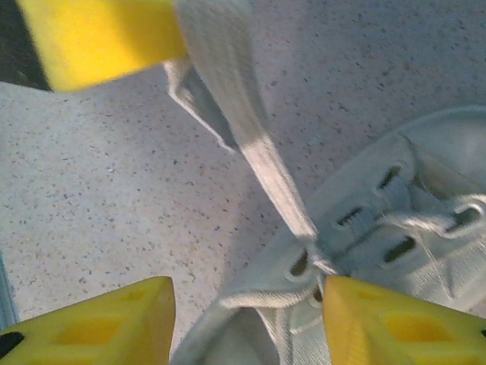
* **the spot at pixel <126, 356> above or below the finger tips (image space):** below
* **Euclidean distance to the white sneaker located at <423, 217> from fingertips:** 99 millimetres
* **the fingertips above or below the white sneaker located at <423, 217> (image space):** below
